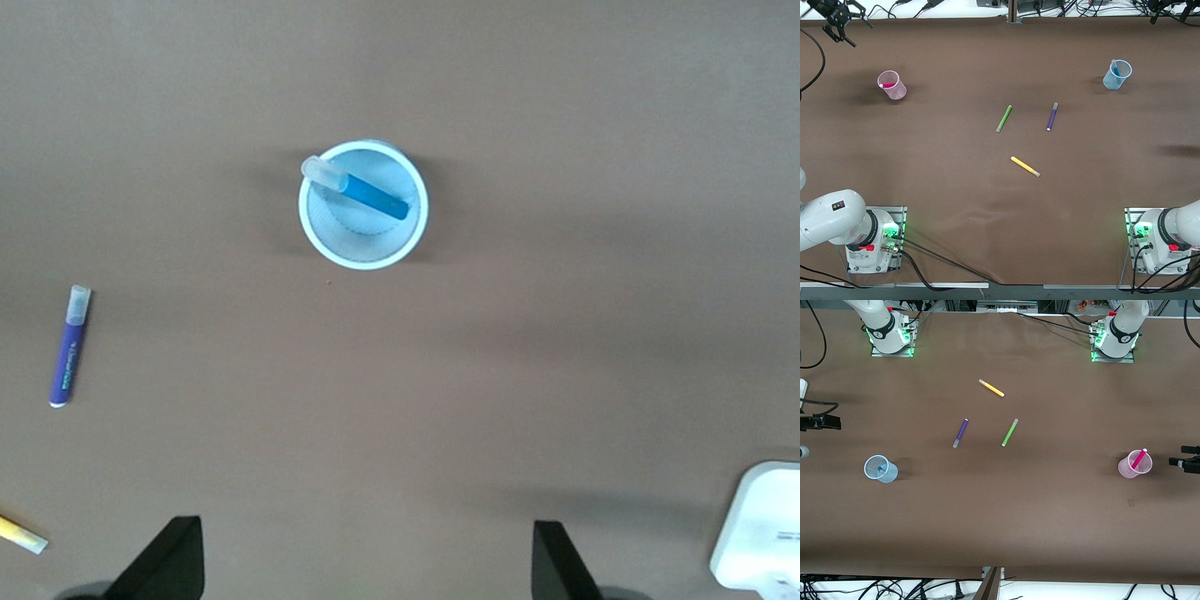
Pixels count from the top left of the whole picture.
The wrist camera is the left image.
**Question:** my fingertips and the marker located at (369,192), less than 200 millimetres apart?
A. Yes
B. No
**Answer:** B

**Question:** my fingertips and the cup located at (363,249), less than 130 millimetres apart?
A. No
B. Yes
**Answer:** A

